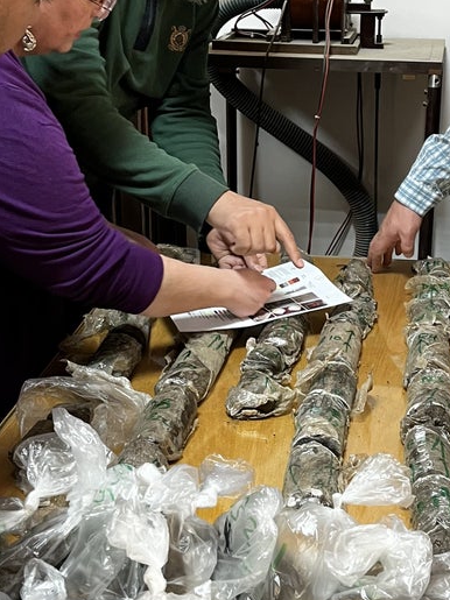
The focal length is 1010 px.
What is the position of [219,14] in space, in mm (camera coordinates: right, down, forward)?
(-13, -738, 2566)

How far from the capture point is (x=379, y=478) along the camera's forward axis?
4.55ft

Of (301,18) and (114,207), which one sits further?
(114,207)

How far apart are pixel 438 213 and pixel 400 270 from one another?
800mm

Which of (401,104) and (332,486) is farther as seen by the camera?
(401,104)

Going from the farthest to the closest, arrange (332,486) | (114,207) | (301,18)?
1. (114,207)
2. (301,18)
3. (332,486)

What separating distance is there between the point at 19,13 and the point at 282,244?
1.16 meters

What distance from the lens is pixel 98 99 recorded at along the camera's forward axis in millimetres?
1910

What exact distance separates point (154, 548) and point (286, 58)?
5.69 ft

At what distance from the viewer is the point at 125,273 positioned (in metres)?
1.69

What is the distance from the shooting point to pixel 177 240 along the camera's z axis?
10.1ft

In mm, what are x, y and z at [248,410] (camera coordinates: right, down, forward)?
(40, 178, 1637)

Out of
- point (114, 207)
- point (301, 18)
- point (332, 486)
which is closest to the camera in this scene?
point (332, 486)

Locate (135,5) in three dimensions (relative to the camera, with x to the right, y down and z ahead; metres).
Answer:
(-0.19, -0.64, 2.16)

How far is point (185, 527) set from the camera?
1.22 m

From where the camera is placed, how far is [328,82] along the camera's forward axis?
300cm

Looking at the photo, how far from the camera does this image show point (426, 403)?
1559mm

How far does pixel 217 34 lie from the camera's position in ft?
8.99

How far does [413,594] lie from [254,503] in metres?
0.23

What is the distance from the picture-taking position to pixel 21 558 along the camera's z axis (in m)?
1.20

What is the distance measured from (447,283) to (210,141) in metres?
0.70

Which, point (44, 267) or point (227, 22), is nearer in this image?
point (44, 267)

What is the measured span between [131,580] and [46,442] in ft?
1.20
